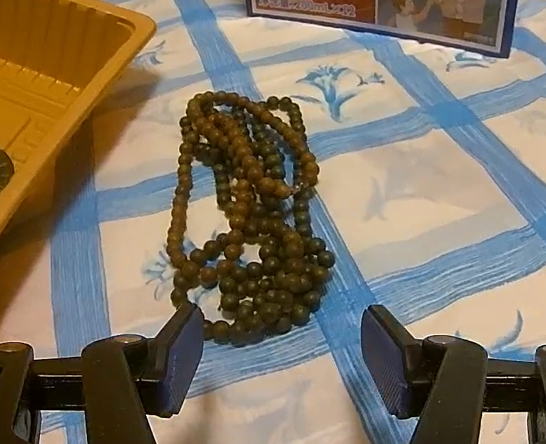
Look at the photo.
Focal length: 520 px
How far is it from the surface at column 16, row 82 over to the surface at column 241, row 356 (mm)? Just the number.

283

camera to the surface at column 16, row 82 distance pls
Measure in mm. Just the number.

357

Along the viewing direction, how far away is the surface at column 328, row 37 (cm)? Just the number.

39.3

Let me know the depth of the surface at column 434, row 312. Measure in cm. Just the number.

21.5

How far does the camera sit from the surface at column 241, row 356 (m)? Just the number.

0.211

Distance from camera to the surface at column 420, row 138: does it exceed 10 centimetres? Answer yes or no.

Yes

